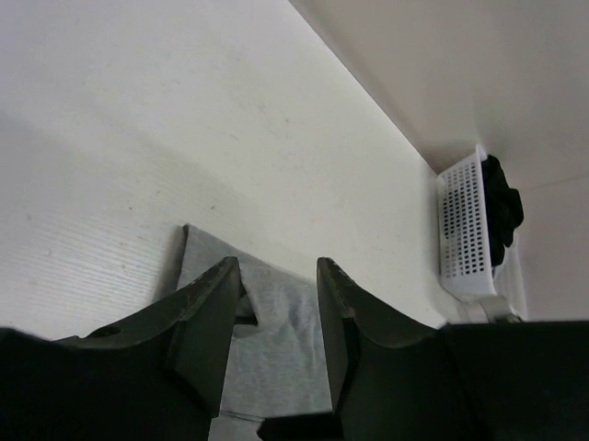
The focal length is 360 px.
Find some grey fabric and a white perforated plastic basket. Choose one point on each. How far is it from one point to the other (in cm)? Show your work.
Grey fabric: pixel (277, 371), depth ≈ 33.3 cm
White perforated plastic basket: pixel (465, 254), depth ≈ 68.1 cm
Difference in the image plane ≈ 35.7 cm
Depth difference = 68.1 − 33.3 = 34.8 cm
Total distance = √(difference in the image plane² + depth difference²) = √(35.7² + 34.8²) = 49.9 cm
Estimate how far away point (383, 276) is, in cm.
55.3
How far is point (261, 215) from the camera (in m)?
0.385
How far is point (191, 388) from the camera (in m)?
0.080
